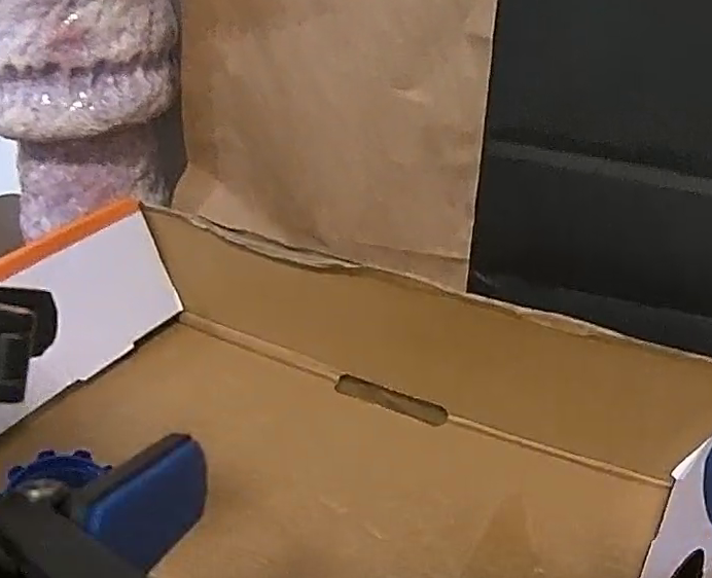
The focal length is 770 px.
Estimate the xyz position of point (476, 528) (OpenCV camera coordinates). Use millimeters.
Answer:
(46, 94, 289)

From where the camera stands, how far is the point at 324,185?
15.71 inches

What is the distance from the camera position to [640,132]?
0.291 metres

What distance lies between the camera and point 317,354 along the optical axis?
0.376 metres

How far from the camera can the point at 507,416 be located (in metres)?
0.329

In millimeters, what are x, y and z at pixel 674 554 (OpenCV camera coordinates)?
(108, 94, 238)

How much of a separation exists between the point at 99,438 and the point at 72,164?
0.619 feet

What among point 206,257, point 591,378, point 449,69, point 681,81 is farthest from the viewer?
point 206,257

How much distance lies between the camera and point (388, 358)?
13.87 inches

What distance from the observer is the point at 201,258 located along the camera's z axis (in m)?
0.391

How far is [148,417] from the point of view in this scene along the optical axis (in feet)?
1.139

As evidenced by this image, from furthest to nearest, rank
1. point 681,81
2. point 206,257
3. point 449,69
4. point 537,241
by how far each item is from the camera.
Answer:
point 206,257, point 449,69, point 537,241, point 681,81

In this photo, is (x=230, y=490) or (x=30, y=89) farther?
(x=30, y=89)

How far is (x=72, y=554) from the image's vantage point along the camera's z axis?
0.076 meters

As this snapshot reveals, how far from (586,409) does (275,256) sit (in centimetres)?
16.0

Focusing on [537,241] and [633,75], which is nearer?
[633,75]

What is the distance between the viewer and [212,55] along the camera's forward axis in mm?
427

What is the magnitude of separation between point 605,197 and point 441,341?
0.308 ft

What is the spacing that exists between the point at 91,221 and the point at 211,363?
94 mm

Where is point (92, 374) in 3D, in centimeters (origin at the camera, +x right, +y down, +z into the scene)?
(-13.2, 4.3, 36.4)

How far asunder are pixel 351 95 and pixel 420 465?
18.3cm

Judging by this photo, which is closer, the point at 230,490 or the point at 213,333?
the point at 230,490

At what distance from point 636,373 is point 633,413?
1.9cm
